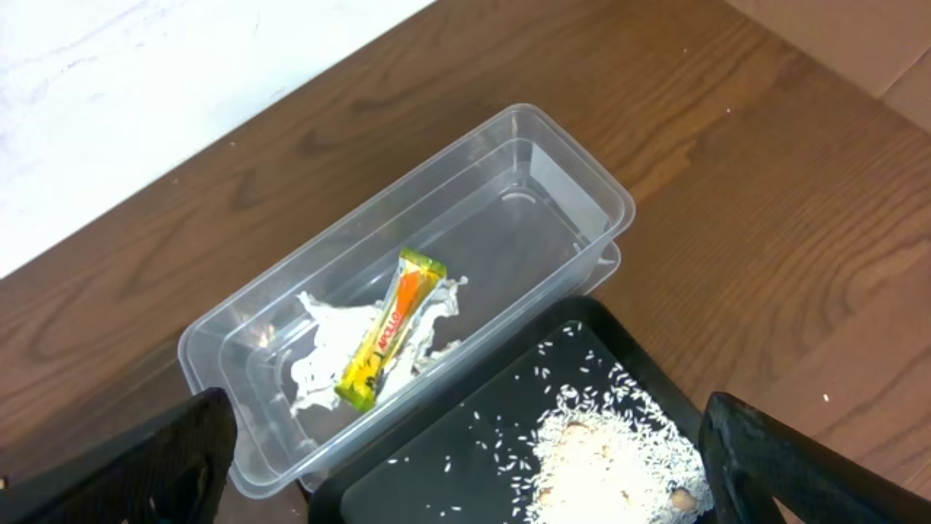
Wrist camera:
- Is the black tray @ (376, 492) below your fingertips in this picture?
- Yes
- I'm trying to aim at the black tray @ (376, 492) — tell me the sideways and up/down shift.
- Left: 6.9 centimetres, down: 24.8 centimetres
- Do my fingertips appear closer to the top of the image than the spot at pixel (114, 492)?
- Yes
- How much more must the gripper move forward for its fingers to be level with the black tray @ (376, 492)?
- 18.8 centimetres
